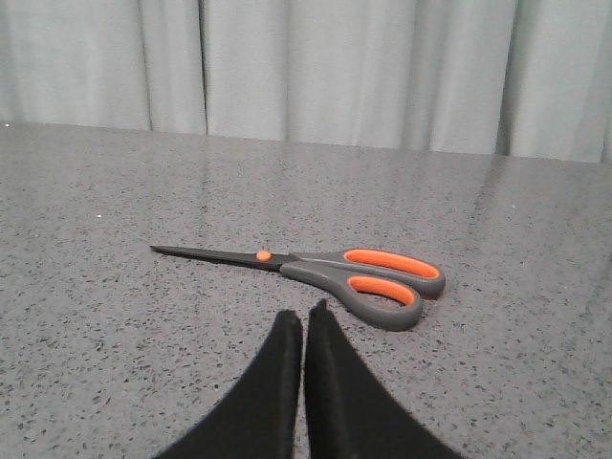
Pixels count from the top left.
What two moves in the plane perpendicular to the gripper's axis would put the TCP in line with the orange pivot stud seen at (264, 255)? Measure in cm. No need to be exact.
3 centimetres to the left and 7 centimetres down.

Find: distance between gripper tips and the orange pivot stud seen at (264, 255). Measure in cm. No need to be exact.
21 centimetres.

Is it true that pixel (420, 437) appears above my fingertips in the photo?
No.

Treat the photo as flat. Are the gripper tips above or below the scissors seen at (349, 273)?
Below.

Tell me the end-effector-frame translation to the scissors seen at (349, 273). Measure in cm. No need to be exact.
3 centimetres to the right, 7 centimetres down and 17 centimetres forward.

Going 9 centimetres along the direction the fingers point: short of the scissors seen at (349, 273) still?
Yes.

